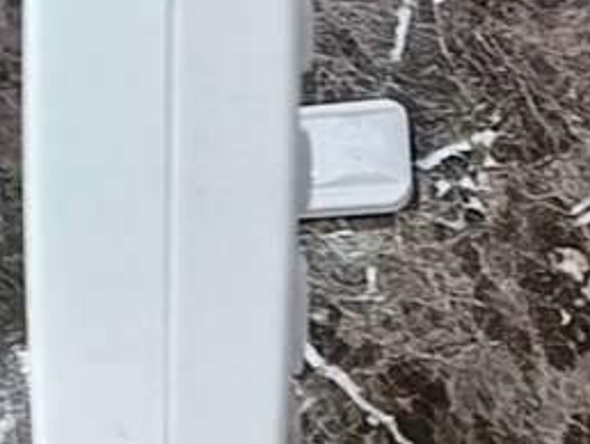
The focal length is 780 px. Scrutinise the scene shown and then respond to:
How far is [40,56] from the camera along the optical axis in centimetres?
4.8

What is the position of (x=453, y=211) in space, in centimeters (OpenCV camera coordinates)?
(6.7, -0.4, 32.6)

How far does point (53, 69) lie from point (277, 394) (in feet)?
0.09

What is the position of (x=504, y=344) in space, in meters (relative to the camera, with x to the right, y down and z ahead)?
(0.083, 0.049, 0.302)

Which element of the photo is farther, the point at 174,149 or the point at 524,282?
the point at 524,282

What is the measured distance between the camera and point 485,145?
1.095 ft

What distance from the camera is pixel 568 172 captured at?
321 millimetres

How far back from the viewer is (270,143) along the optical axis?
0.05 m

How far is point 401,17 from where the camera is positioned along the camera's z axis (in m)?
0.37

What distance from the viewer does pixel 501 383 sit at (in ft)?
0.97

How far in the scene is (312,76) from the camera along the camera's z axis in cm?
36.3

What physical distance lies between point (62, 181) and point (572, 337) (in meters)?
0.28

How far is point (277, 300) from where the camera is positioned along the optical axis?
5.3cm

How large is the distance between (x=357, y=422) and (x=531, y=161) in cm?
13.0

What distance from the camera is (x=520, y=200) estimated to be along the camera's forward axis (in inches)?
12.67

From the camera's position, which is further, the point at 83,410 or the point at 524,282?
the point at 524,282

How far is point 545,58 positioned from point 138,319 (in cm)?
32.7

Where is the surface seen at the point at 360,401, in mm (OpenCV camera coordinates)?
(27, 71, 305)

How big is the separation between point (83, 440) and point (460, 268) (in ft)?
0.91
